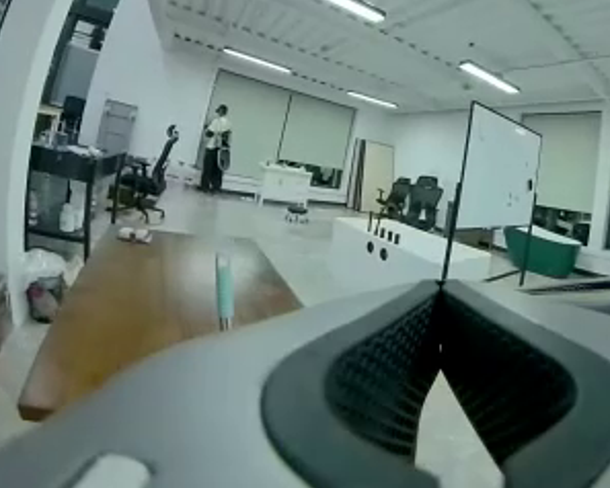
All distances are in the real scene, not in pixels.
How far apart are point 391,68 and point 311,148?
5.948 ft

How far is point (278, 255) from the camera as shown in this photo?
140.70 inches

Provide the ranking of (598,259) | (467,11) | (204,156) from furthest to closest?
(204,156)
(598,259)
(467,11)

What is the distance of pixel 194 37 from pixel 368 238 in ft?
14.235

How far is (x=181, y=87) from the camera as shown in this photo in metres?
5.002

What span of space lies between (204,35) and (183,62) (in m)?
0.663

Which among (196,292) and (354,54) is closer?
(196,292)

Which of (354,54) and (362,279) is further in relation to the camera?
(354,54)

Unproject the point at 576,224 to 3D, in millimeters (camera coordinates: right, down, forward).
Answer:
(3424, 13, 3070)

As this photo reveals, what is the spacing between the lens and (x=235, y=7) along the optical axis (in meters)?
3.435

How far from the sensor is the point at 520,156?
6.466ft

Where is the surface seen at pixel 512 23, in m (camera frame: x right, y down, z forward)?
(1.870, -2.058, 1.948)

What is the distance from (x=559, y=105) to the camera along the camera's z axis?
2.904 m

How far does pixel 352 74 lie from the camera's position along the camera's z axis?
13.801 ft

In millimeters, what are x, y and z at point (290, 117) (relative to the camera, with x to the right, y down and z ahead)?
(-312, -1920, 4755)

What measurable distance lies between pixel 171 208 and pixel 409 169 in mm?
3517

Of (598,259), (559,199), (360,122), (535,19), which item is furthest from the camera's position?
(360,122)

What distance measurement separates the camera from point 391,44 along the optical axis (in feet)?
10.319

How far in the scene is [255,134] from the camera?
200.03 inches

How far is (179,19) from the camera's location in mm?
3892

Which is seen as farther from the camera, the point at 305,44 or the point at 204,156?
the point at 204,156

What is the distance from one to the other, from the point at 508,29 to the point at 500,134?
1.472 metres

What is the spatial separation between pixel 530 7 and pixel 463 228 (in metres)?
2.034
